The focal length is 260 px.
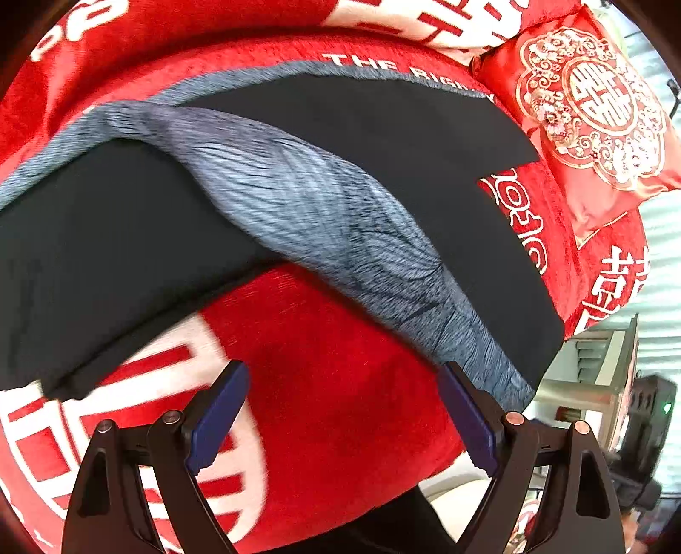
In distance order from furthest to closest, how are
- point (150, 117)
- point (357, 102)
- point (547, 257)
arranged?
1. point (547, 257)
2. point (357, 102)
3. point (150, 117)

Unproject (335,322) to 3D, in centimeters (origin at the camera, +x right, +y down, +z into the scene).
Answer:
(-0.4, 1.9, 15.5)

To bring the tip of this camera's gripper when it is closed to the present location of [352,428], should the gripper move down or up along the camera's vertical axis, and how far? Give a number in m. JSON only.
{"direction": "down", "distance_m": 0.053}

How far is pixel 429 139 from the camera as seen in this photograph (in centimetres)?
20.1

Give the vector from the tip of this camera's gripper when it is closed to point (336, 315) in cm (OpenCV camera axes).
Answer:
(-0.3, -2.0, 2.5)

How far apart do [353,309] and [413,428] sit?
0.325 ft

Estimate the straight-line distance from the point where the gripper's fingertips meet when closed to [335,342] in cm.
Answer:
2.4

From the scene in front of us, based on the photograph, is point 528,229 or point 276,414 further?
point 528,229

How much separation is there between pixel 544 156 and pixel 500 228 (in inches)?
10.18

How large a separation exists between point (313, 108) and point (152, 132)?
0.121 meters

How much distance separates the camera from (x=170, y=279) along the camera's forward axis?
124 mm

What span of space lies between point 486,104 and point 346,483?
46.7cm

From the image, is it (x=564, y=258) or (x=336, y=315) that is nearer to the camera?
(x=336, y=315)

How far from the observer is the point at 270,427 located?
0.137 metres

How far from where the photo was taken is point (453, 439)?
0.182 metres

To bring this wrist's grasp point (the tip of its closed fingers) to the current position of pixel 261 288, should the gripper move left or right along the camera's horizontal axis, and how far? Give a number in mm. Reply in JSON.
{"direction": "left", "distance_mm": 45}

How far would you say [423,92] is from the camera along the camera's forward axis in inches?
8.66

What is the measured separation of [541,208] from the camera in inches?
10.28

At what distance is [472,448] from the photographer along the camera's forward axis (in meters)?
0.072

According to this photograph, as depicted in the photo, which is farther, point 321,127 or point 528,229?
point 528,229

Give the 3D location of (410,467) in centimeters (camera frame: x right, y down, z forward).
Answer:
(5.3, 13.7, 16.6)

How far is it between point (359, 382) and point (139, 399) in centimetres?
13.7

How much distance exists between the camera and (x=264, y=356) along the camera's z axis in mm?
140

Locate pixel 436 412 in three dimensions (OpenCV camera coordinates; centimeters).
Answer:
(7.1, 9.2, 17.4)

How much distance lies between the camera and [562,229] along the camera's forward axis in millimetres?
281

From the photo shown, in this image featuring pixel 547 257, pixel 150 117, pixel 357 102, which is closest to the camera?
pixel 150 117

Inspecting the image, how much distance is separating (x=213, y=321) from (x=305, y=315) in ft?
0.175
